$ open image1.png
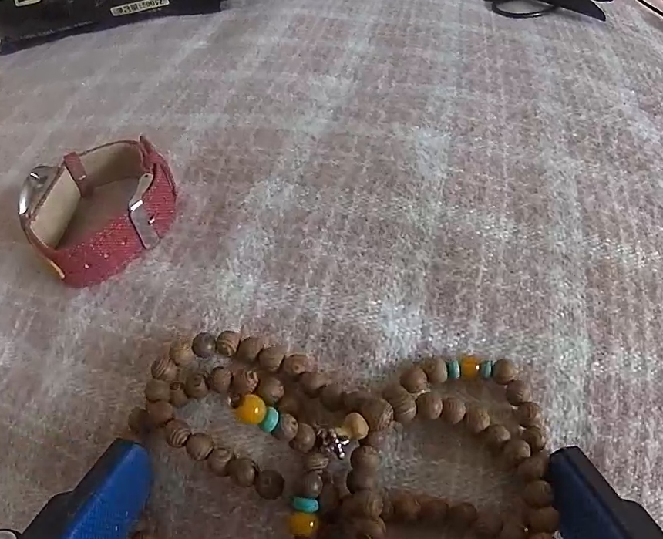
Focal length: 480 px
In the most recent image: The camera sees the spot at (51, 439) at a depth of 11.4 centimeters.
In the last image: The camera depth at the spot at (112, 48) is 26.8 centimeters.
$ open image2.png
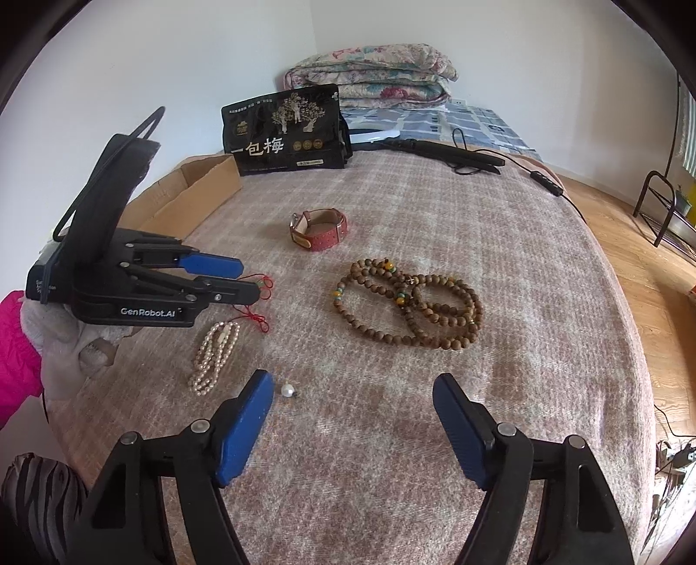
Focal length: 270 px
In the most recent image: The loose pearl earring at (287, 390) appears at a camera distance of 16.6 centimeters.
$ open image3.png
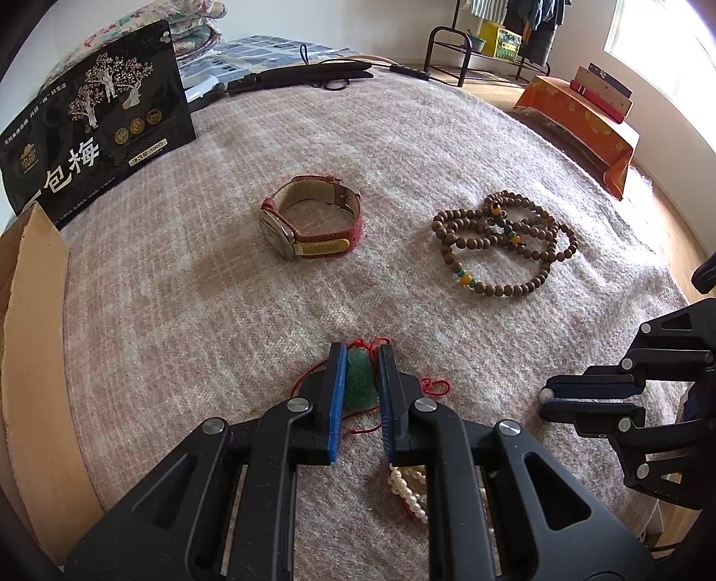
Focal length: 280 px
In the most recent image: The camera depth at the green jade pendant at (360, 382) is 11.6 centimeters.
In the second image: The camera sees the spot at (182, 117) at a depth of 56.0 centimeters.
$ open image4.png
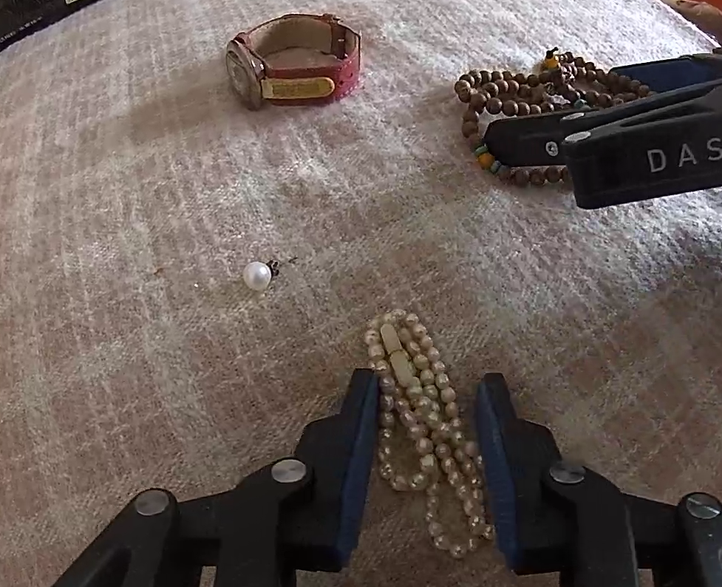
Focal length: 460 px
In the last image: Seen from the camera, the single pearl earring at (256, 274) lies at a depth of 13.2 centimeters.
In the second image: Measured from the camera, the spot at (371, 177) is 37.2 centimeters away.
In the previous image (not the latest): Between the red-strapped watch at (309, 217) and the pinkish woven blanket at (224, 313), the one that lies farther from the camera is the red-strapped watch.
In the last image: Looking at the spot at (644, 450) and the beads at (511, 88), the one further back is the beads at (511, 88).
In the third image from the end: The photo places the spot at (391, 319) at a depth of 19.9 centimeters.
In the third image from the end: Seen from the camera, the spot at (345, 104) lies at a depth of 95.0 centimeters.
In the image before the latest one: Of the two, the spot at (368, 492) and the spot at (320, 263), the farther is the spot at (320, 263).
